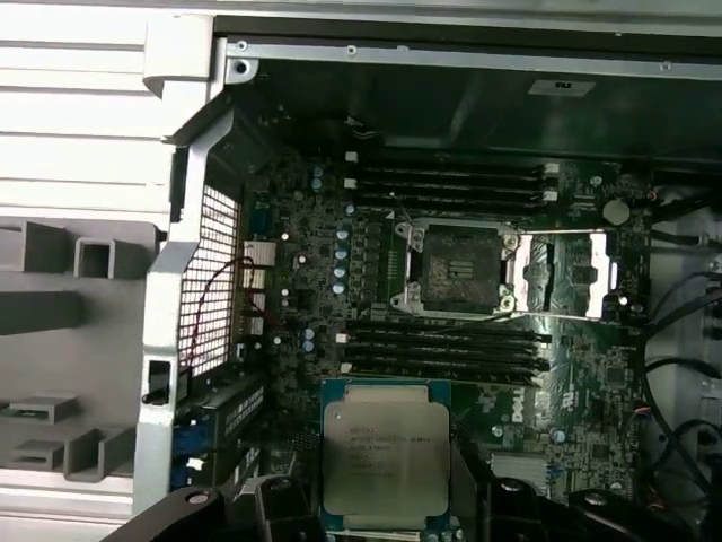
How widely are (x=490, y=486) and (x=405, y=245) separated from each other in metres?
0.245

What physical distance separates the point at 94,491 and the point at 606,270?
43.4cm

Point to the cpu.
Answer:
[384, 455]

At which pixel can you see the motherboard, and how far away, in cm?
(372,283), 34.2 cm

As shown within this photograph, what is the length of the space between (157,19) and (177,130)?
2.02 inches

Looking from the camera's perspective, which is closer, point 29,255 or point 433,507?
point 433,507

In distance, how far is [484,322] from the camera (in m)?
0.340

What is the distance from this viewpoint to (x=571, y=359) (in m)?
0.339

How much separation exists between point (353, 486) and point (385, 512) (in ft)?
0.045

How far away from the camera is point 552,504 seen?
0.359 feet

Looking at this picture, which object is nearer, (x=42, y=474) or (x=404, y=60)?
(x=404, y=60)

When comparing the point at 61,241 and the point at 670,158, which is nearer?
the point at 670,158

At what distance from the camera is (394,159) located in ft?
1.132

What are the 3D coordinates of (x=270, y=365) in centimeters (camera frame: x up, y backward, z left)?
(-6.9, -34.8, 6.9)

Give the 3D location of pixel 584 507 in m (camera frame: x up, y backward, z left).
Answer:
(-0.054, -0.104, -0.053)

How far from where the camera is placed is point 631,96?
22.9cm

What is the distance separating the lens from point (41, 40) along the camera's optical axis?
0.383 meters

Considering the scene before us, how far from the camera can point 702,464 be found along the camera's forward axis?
342 millimetres

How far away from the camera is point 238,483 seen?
0.287 m
